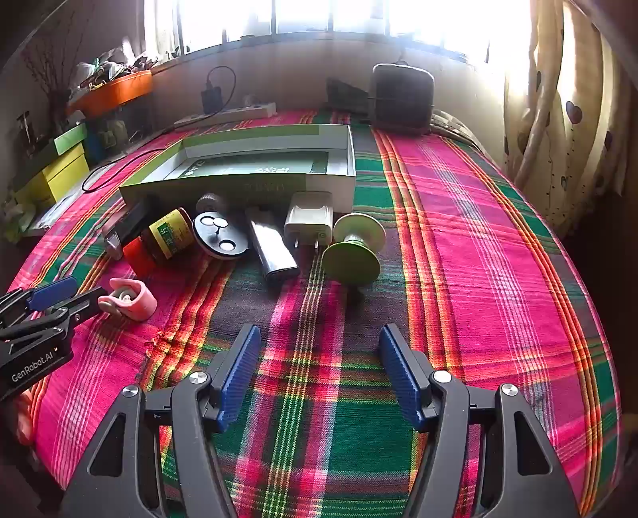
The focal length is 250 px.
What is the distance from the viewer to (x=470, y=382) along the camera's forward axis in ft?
0.33

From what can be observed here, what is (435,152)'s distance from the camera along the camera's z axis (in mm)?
327

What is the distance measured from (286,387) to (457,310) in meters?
0.11

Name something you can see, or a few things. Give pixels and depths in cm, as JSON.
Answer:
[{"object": "black round disc", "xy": [219, 235], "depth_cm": 15.7}, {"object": "bottle", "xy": [165, 238], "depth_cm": 14.5}, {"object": "pink clip", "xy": [130, 299], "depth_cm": 12.3}, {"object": "box", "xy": [247, 187], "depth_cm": 18.8}, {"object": "green spool", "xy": [354, 247], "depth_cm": 12.8}, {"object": "white charger", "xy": [309, 221], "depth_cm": 16.2}]

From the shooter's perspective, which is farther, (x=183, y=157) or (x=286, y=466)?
(x=183, y=157)

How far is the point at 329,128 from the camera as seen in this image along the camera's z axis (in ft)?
0.90

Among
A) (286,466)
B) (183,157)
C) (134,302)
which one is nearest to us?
(286,466)

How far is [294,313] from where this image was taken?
0.14 meters

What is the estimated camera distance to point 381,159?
0.929ft

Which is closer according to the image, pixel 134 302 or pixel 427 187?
pixel 134 302

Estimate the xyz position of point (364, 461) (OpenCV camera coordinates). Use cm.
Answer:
(2.0, 8.5, 8.1)

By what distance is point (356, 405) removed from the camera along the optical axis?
3.94 inches

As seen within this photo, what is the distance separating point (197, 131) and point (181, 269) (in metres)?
0.45

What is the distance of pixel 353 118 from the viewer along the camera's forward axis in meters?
0.45

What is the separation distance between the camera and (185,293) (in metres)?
0.14

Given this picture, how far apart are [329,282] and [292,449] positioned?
3.83 inches

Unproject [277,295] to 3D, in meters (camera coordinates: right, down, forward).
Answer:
(-0.024, 0.016, 0.144)

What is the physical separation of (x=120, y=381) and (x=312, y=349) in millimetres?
118
